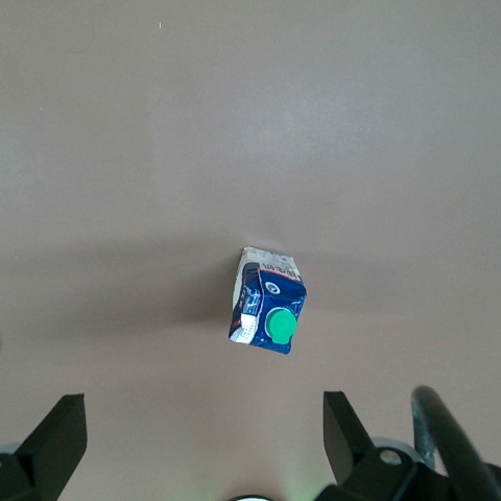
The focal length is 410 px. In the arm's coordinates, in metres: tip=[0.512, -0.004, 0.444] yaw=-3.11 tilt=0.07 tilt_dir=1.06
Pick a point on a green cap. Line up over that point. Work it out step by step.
Green cap: at (281, 320)
Where the gripper would land: (231, 239)
Error right in the image ≈ 0.055 m
Error up in the image ≈ -0.056 m
Image right, in the arm's axes = (cos(yaw), sin(yaw)) = (cos(-3.11), sin(-3.11)) = (-1.000, -0.032)
Image up, in the arm's axes = (-sin(yaw), cos(yaw)) = (0.032, -1.000)
Move = error right × image right + error up × image up = 0.055 × (-1.000, -0.032) + (-0.056) × (0.032, -1.000) = (-0.057, 0.054) m
New position = tip + move = (0.512, -0.004) + (-0.057, 0.054) = (0.455, 0.050) m
Length of the move = √((-0.057)² + 0.054²) = 0.079 m
Lined up already (within 0.02 m)? 0.079 ≥ 0.02, so no
